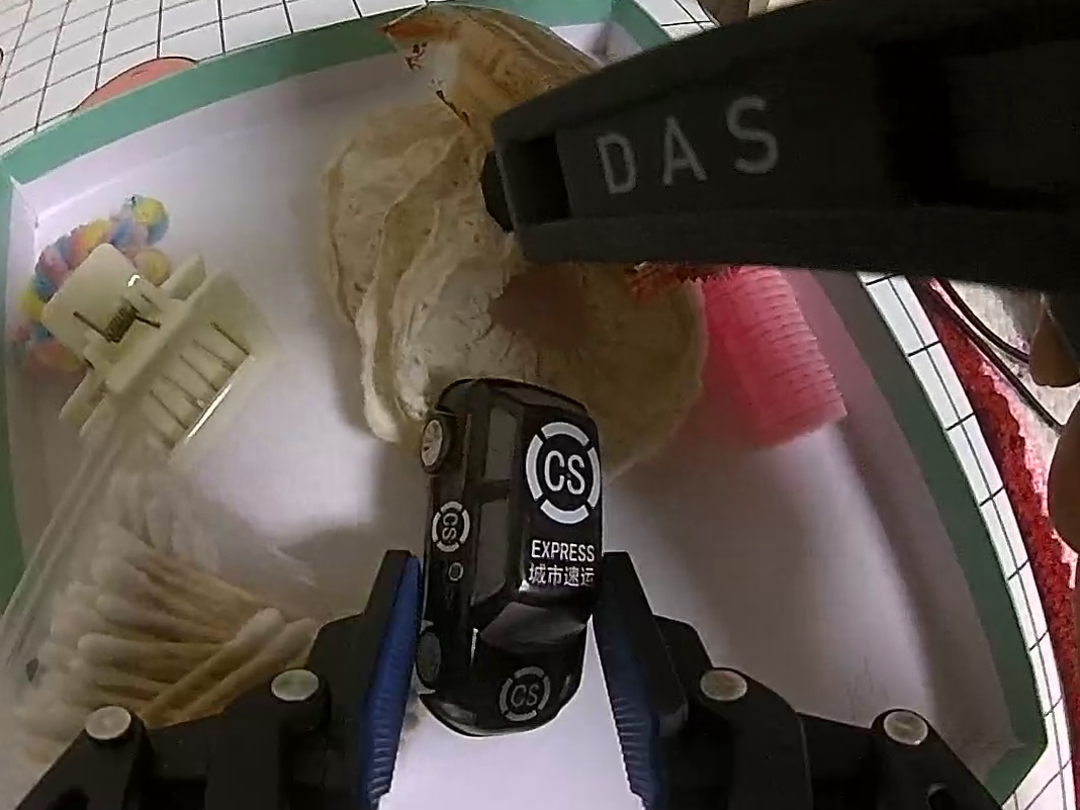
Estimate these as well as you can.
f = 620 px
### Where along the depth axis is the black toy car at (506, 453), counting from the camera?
about 10.9 centimeters

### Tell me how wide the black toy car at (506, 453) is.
about 3.1 centimeters

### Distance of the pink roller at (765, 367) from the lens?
about 14.4 centimeters

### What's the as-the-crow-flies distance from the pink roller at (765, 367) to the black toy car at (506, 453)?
about 7.6 centimeters

